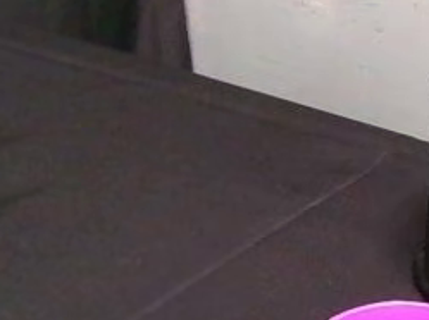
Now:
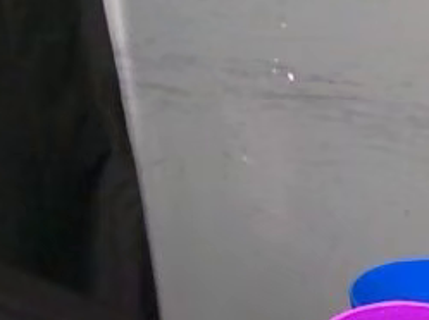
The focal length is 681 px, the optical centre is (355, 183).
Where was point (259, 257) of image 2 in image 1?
[299, 53]
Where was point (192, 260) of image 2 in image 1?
[228, 61]
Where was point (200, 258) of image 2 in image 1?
[237, 59]
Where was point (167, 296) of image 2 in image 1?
hidden
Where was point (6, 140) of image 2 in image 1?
out of view
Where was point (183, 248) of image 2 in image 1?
[219, 49]
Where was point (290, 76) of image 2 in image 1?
out of view
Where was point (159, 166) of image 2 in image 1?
out of view
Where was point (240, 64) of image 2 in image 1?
out of view
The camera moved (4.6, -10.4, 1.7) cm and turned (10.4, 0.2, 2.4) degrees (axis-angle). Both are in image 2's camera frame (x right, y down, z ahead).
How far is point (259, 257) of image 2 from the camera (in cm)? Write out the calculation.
Match in image 1: (299, 53)
Lens distortion: small
With the camera's turn undone = (299, 53) rotated by (-10.4, -0.2, -2.4) degrees = (295, 181)
Disparity in y = 181 - 257 = -76 px
Pixels from centre = 181 - 183 = -2 px
Depth = (focal length * move down - pixels from centre * move ahead) / disparity = (681 * (-10.4) - (-2) * 1.7) / (-76) = (-7082.4 - (-3.4)) / (-76) = -7079 / (-76) = 93.1 cm
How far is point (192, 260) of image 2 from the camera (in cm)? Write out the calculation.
Match in image 1: (228, 61)
Lens distortion: small
With the camera's turn undone = (228, 61) rotated by (-10.4, -0.2, -2.4) degrees = (225, 191)
Disparity in y = 191 - 260 = -69 px
Pixels from centre = 191 - 183 = 8 px
Depth = (focal length * move down - pixels from centre * move ahead) / disparity = (681 * (-10.4) - 8 * 1.7) / (-69) = (-7082.4 - 13.6) / (-69) = -7096 / (-69) = 102.8 cm
